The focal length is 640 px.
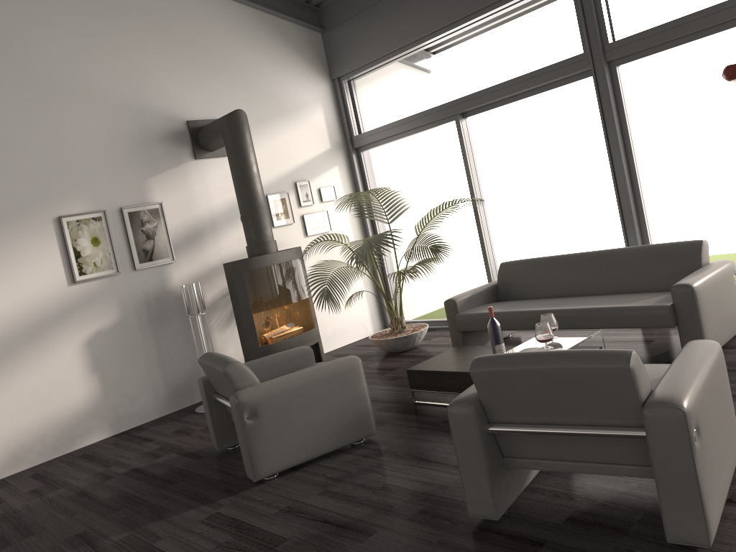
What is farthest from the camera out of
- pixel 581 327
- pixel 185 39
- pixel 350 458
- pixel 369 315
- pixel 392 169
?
pixel 392 169

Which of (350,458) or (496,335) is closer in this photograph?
(350,458)

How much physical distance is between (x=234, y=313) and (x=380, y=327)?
7.67 feet

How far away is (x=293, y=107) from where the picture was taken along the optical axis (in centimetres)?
718

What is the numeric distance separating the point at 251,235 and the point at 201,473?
2451mm

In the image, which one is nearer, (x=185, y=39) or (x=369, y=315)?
(x=185, y=39)

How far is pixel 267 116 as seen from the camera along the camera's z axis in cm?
693

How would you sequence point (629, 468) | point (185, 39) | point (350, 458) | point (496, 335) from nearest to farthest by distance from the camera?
point (629, 468) < point (350, 458) < point (496, 335) < point (185, 39)

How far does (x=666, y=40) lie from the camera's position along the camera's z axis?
490 cm

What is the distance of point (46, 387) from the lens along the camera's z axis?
5.16 m

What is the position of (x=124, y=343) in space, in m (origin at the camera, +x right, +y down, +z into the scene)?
(-2.15, 0.82, 5.62)

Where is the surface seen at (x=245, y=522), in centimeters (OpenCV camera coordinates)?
(-61, 136, 319)

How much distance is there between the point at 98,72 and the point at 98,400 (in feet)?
9.50

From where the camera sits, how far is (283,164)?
700cm

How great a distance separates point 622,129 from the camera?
5318 millimetres

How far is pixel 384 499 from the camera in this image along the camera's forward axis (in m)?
3.12

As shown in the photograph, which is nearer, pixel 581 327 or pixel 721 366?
pixel 721 366

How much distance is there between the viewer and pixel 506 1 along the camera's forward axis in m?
5.81

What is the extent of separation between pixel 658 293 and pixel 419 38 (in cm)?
355

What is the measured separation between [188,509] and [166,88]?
4.11 metres

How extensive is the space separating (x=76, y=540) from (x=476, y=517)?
2180 millimetres

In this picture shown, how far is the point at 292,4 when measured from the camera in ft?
24.0

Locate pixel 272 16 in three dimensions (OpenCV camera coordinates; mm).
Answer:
(-1064, -2619, 7115)
